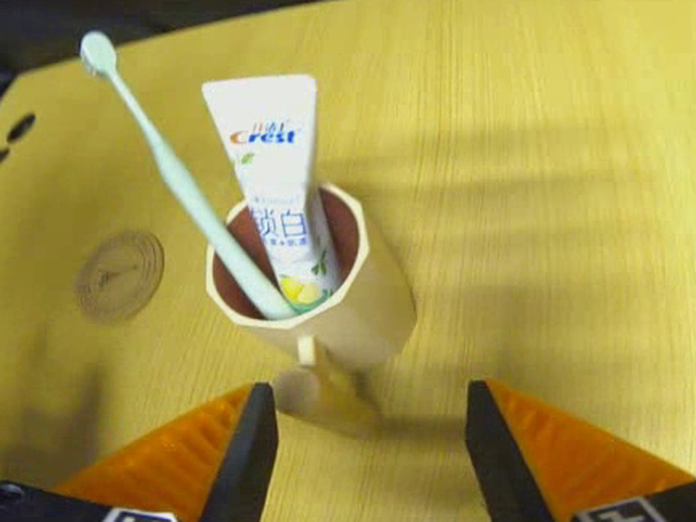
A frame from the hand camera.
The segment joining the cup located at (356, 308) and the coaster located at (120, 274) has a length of 10 inches.
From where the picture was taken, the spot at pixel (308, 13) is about 19 inches away.
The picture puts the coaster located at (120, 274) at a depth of 15 inches.
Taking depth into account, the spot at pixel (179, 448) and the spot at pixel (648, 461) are 4 inches apart.
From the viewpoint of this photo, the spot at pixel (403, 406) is 11 inches away.
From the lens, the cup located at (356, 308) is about 9 inches away.
